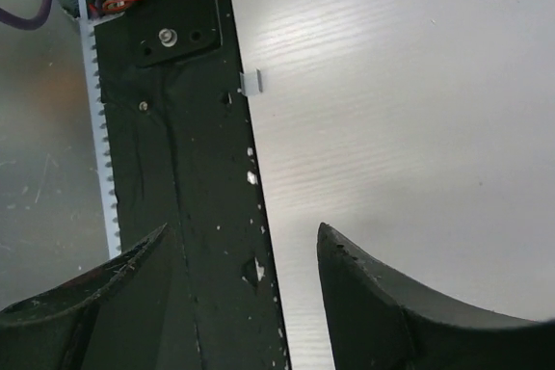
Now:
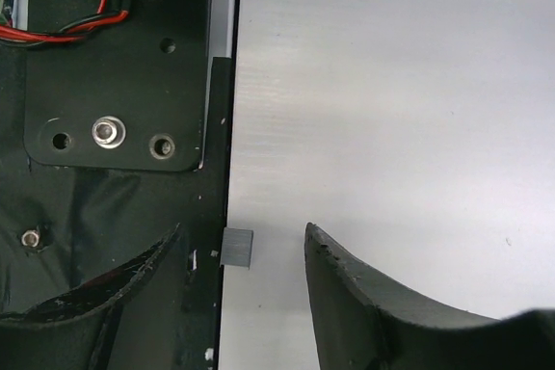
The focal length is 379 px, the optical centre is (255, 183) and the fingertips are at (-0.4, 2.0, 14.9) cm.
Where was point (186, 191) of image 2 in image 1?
[216, 59]
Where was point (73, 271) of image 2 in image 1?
[167, 120]
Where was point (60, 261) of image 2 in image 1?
[160, 117]
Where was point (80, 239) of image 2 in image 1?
[167, 102]
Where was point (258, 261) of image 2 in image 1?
[266, 88]
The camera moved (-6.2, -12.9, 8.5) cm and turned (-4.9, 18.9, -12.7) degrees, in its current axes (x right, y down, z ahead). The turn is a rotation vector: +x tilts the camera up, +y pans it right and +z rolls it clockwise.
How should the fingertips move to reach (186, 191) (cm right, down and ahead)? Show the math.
Same point in image 1: (216, 59)
Lens distortion: small
With the camera's turn undone = (216, 59) rotated by (4.9, -18.9, 12.7) degrees = (114, -11)
Disparity in y = -11 - 191 = -202 px
Pixels from centre = -11 - 183 = -194 px
Depth = (focal length × move down - pixels from centre × move ahead) / disparity = (379 × (-12.9) - (-194) × 8.5) / (-202) = (-4889.1 - (-1649)) / (-202) = -3240.1 / (-202) = 16.0 cm
Right of the camera = (x - centre x) × depth / focal length = (186 - 255) × 16.0 / 379 = -2.9 cm
Down from the camera = (y - centre y) × depth / focal length = (191 - 183) × 16.0 / 379 = 0.3 cm
From the fingertips = (right, down, depth) - fingertips = (-2.9, 0.3, 16.0) - (-0.4, 2.0, 14.9) = (-2.5, -1.7, 1.1) cm
Between the fingers? no
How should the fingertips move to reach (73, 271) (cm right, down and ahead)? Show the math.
Same point in image 1: (167, 120)
Lens distortion: small
With the camera's turn undone = (167, 120) rotated by (4.9, -18.9, 12.7) degrees = (40, 38)
Disparity in y = 38 - 271 = -233 px
Pixels from centre = 38 - 183 = -145 px
Depth = (focal length × move down - pixels from centre × move ahead) / disparity = (379 × (-12.9) - (-145) × 8.5) / (-233) = (-4889.1 - (-1232.5)) / (-233) = -3656.6 / (-233) = 15.7 cm
Right of the camera = (x - centre x) × depth / focal length = (73 - 255) × 15.7 / 379 = -7.5 cm
Down from the camera = (y - centre y) × depth / focal length = (271 - 183) × 15.7 / 379 = 3.6 cm
From the fingertips = (right, down, depth) - fingertips = (-7.5, 3.6, 15.7) - (-0.4, 2.0, 14.9) = (-7.1, 1.6, 0.8) cm
Between the fingers? no
